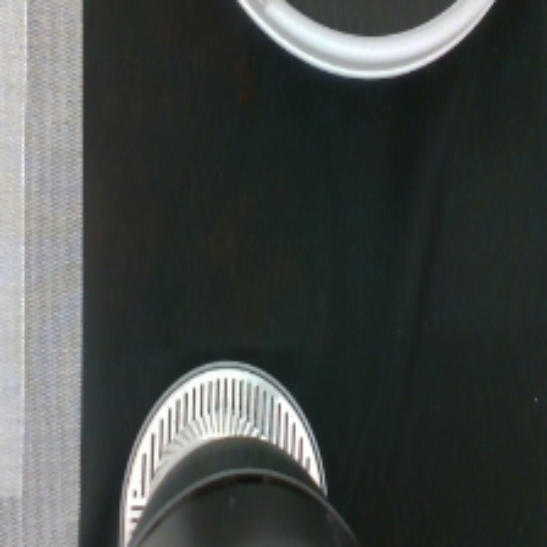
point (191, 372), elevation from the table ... 2.3 centimeters
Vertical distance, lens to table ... 47.1 centimeters
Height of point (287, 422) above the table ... 2.3 centimeters
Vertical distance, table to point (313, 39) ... 1.7 centimeters
